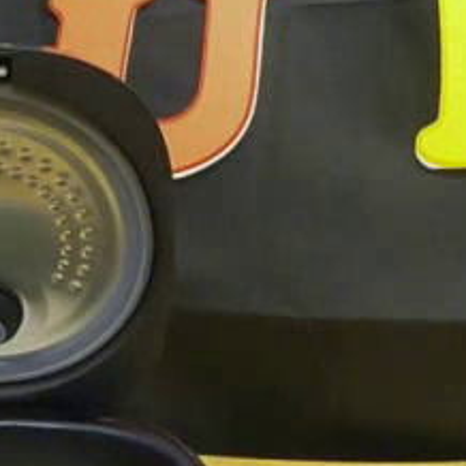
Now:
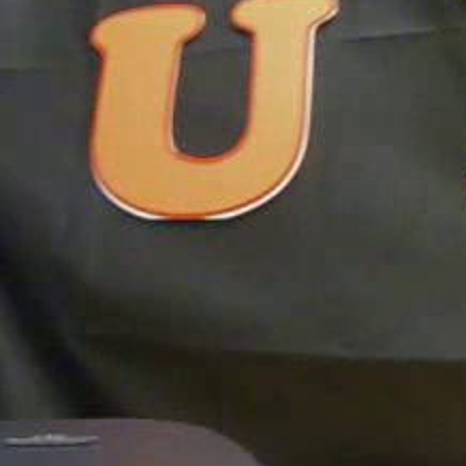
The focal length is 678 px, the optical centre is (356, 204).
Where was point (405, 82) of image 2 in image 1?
[354, 48]
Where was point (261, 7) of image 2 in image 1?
out of view
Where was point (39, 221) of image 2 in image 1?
out of view
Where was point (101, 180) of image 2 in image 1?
hidden
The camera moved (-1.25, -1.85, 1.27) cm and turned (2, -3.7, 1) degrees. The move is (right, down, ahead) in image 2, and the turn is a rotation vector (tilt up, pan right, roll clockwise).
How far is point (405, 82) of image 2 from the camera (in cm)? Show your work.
Match in image 1: (354, 48)
Lens distortion: too large to triangulate
Depth by eye ≈ 70.4 cm
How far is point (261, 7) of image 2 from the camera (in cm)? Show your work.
Match in image 1: out of view, so can't triangulate
Depth by eye ≈ 77.4 cm
